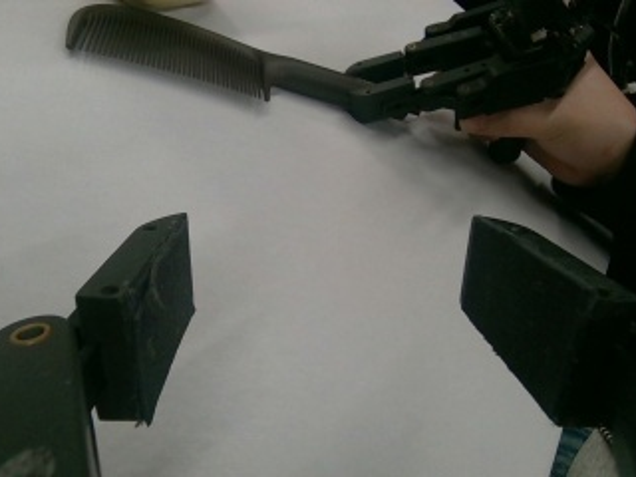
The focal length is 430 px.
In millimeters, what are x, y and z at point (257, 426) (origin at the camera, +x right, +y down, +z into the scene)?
(-22, 66, 151)

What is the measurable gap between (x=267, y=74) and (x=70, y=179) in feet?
0.447

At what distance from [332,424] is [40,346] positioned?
0.415 feet

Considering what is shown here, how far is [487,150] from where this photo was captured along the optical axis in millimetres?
349

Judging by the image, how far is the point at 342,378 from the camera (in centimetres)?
17.8

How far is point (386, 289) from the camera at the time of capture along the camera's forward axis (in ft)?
0.717

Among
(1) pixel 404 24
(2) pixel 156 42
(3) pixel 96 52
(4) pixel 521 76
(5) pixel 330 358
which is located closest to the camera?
(5) pixel 330 358

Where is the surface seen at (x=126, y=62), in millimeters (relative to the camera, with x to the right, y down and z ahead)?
(-100, -92, 216)

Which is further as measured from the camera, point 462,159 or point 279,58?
point 462,159

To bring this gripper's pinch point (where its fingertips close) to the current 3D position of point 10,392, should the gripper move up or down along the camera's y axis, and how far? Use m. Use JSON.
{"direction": "down", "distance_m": 0.018}

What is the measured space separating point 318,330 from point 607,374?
0.396ft

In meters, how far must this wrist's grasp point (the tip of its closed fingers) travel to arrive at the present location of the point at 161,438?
0.082

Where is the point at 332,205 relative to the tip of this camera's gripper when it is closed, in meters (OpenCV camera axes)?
(0.007, -0.020, 0.121)

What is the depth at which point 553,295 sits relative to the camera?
0.081m

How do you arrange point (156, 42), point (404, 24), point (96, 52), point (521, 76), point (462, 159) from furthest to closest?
point (404, 24), point (462, 159), point (521, 76), point (156, 42), point (96, 52)

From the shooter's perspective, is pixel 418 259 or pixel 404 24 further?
pixel 404 24

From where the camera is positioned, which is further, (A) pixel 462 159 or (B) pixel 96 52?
(A) pixel 462 159

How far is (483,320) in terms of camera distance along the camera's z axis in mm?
104

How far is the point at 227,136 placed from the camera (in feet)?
0.732

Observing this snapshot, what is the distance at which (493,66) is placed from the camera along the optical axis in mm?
261

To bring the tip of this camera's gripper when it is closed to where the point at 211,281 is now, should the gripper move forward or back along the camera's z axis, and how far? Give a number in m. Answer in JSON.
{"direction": "forward", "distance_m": 0.061}

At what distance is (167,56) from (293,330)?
6.45 inches

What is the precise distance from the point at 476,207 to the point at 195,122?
0.193m

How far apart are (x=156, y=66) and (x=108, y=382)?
199mm

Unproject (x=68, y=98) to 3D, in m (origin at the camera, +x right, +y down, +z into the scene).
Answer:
(-0.113, -0.064, 0.187)

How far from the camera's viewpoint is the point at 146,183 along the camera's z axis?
0.183 meters

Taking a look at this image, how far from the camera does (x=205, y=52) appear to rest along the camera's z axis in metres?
0.244
